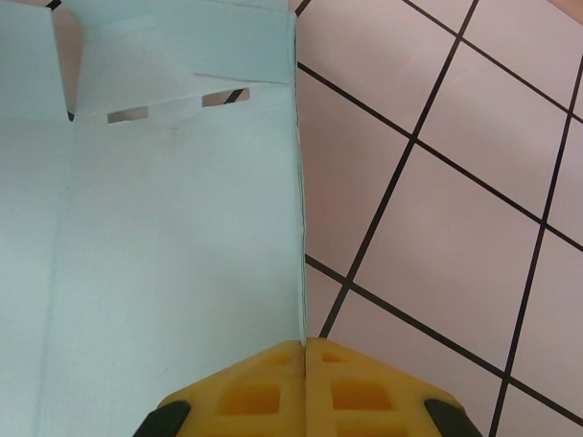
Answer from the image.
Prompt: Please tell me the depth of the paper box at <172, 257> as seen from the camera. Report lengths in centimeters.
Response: 14.9 centimeters

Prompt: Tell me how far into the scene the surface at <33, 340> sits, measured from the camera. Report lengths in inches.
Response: 5.7 inches

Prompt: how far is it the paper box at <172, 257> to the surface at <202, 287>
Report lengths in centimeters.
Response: 1.8 centimeters

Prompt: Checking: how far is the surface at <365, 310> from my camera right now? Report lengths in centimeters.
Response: 18.7 centimeters

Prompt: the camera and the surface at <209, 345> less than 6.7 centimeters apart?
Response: No

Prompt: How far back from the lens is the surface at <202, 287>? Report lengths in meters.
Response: 0.144 meters

